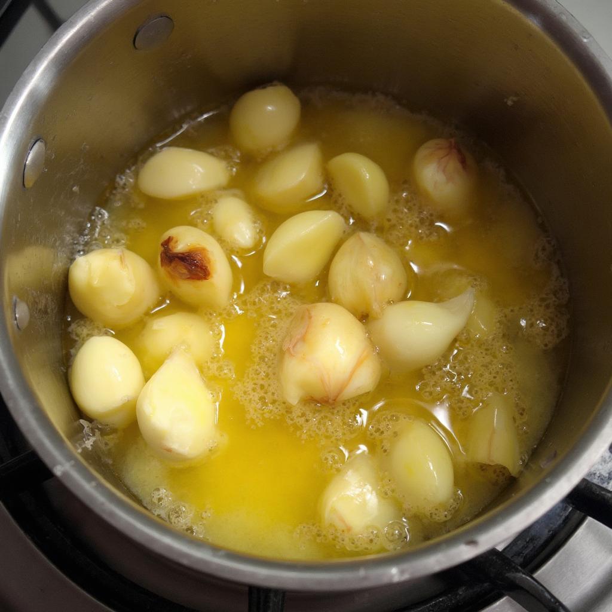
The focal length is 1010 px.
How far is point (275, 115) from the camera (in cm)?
31.3
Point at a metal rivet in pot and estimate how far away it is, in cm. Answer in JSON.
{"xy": [34, 162], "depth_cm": 26.8}
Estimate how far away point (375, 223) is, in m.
0.309
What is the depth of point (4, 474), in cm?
26.2
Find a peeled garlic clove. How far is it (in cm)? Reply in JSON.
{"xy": [177, 411], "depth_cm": 26.8}
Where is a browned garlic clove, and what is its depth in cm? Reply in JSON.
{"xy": [327, 357], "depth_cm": 27.1}
